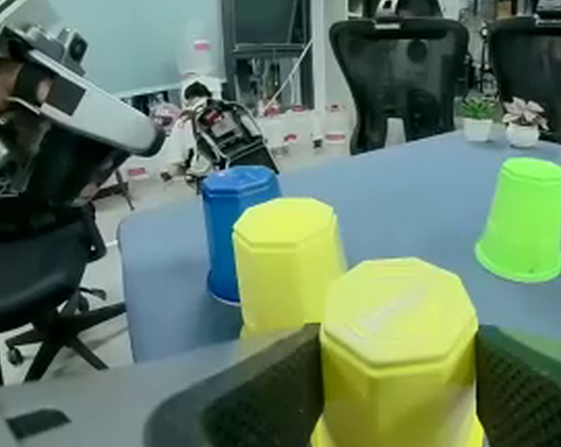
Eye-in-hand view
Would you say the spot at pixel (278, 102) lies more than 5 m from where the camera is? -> no
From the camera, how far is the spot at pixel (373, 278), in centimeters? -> approx. 10 cm
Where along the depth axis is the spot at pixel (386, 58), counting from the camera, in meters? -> approx. 0.99 m
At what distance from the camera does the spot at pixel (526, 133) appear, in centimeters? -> approx. 41 cm
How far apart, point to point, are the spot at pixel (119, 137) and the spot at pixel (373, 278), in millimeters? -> approx. 183 mm
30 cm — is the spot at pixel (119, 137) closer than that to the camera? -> yes
